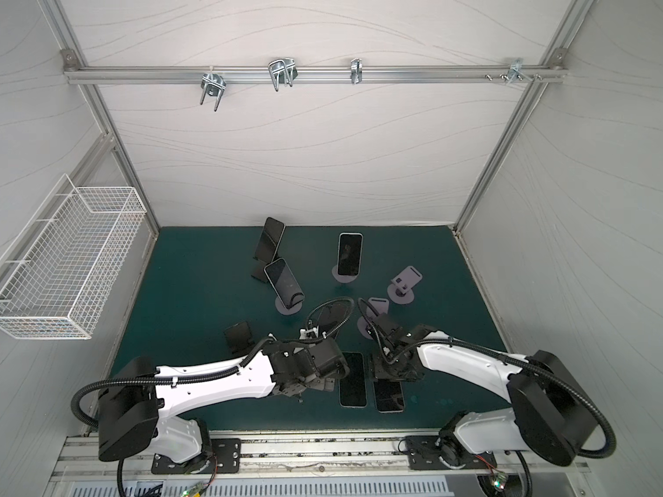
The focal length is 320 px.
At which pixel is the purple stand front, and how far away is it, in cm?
(401, 291), 99.6 cm
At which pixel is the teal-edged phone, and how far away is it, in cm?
(352, 394), 87.3 cm
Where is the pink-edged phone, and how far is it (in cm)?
(325, 316), 99.0 cm
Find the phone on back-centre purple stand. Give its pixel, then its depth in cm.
(278, 272), 94.9 cm
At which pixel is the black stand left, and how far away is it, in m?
(237, 335), 0.843 m
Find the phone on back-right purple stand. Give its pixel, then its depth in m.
(350, 256), 1.024 m
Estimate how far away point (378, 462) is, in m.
0.747
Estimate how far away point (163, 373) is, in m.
0.449
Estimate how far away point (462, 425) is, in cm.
64.1
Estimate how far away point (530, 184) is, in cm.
91.1
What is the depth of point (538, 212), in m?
0.882
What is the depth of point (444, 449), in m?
0.679
